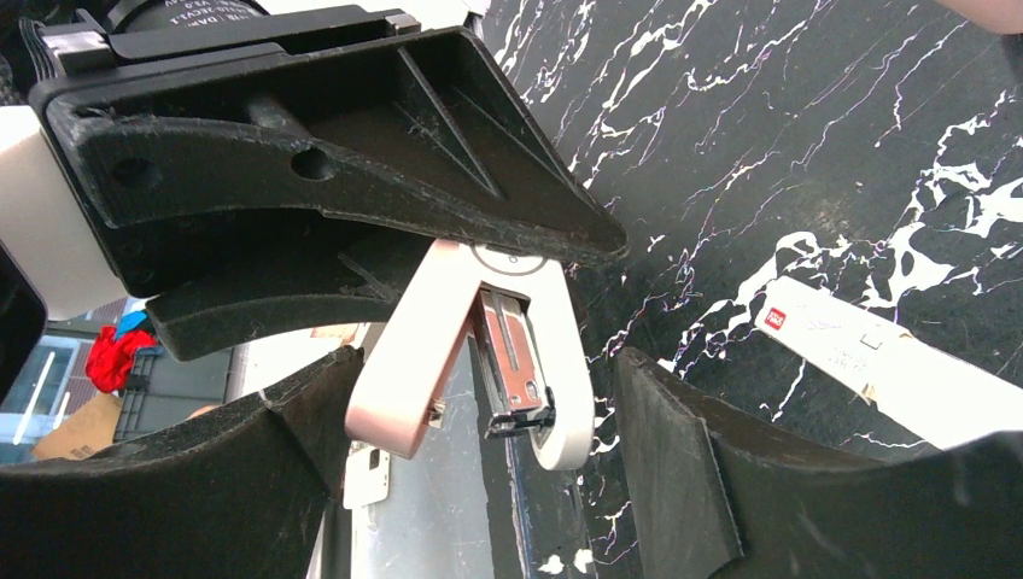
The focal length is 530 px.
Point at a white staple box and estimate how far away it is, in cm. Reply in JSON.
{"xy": [881, 357], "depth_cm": 19.3}
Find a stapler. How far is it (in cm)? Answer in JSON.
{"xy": [416, 350], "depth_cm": 11.5}
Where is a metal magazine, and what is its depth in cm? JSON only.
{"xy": [513, 357], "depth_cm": 12.0}
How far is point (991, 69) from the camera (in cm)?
19.5
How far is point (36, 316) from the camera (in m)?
0.130
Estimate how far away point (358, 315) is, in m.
0.157
